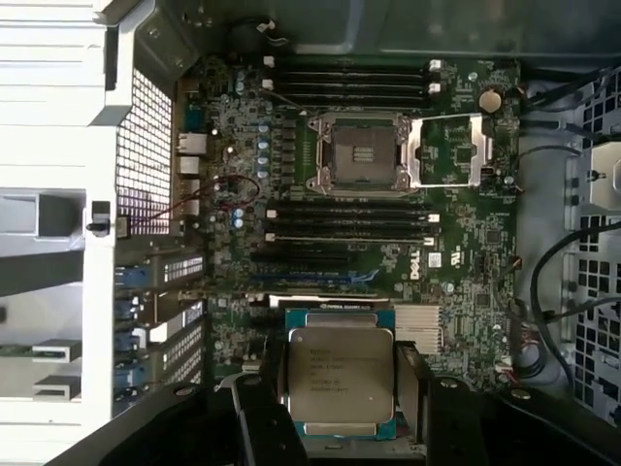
Prompt: distance pixel (x=491, y=383) and pixel (x=580, y=145)
(in centimetres) A rough figure will do.
Response: 24 cm

Prompt: Quick one: depth of pixel (x=27, y=208)? (in centimetres) A rough figure will do.
Response: 37 cm

Prompt: whether pixel (x=580, y=145) is farther from the viewer than pixel (x=293, y=16)
Return a boolean.
Response: True

Prompt: How far apart are pixel (x=111, y=438) and pixel (x=388, y=252) in real space, point to point? (in centimetres) A rough figure will do.
Response: 30 cm

Prompt: Which has more distance from the camera: pixel (x=491, y=383) or pixel (x=102, y=192)?
Response: Pixel (x=491, y=383)

Prompt: Give the depth of pixel (x=111, y=438) relative to the camera. (in centimetres) A rough figure will do.
Response: 8 cm

Prompt: What is the depth value of pixel (x=388, y=252)? (in centimetres) A rough figure will do.
Response: 35 cm

